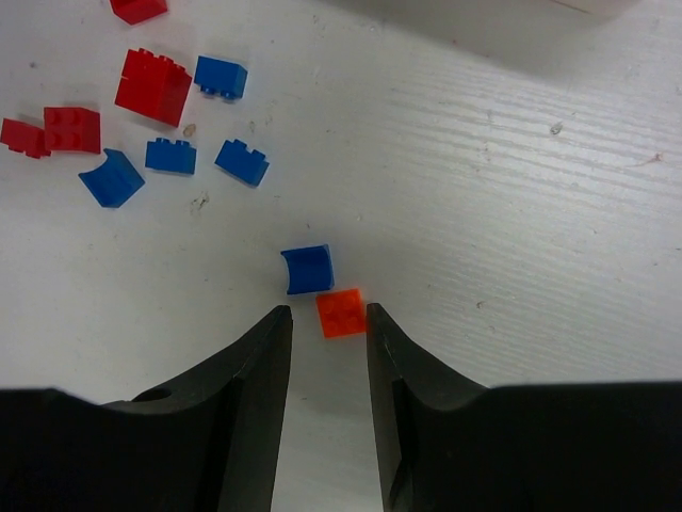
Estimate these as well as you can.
<question>Is the small blue lego at <114, 180> less or more of a hazard to an arm working on the left side of the view than to one on the right?</question>
<answer>more</answer>
<question>Measured horizontally, which is nearer the left border of the photo: the small blue lego at <114, 180> or the small blue brick at <247, 165>?</question>
<answer>the small blue lego</answer>
